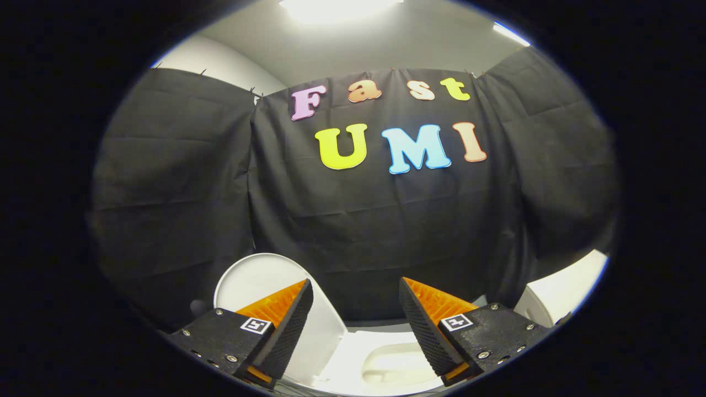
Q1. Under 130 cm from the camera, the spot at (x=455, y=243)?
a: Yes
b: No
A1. a

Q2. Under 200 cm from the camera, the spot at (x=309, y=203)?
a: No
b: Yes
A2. b

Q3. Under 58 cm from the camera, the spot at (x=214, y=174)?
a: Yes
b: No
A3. b

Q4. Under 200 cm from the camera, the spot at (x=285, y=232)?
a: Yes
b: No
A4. a

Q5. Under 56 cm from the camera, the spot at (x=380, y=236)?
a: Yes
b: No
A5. b

